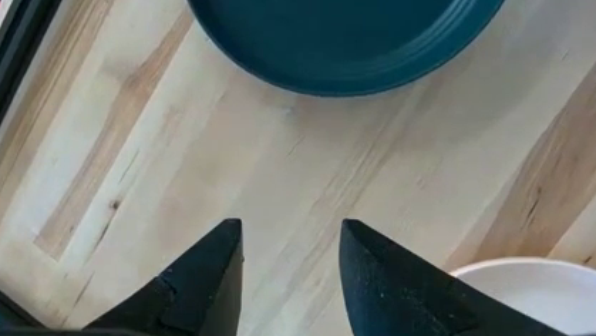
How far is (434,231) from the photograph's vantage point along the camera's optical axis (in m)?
0.299

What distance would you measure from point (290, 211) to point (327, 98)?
0.078 metres

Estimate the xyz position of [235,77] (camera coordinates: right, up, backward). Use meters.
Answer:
(-0.043, 0.061, -0.305)

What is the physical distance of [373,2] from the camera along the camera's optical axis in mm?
282

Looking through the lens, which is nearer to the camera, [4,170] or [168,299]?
[168,299]

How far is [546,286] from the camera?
28.7cm

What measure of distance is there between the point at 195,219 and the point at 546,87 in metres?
0.235

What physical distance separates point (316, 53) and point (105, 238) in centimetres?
20.0

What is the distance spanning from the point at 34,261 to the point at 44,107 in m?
0.118

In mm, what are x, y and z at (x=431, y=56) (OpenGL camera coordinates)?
(75, 64, -269)

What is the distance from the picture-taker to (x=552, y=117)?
0.932 feet

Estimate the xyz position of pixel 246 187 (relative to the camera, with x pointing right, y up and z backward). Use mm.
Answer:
(-35, -13, -311)

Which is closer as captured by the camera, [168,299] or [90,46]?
[168,299]

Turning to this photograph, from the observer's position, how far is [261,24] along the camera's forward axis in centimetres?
28.6

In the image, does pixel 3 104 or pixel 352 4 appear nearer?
pixel 352 4

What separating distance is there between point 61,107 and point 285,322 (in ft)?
0.730

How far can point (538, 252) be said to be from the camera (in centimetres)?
29.2

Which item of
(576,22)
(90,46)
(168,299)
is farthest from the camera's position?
(90,46)

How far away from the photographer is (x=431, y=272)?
0.079 m

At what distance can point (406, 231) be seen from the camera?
0.986ft

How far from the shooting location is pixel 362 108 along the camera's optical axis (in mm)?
297

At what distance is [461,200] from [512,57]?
90mm

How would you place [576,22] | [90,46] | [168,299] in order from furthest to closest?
[90,46] > [576,22] > [168,299]
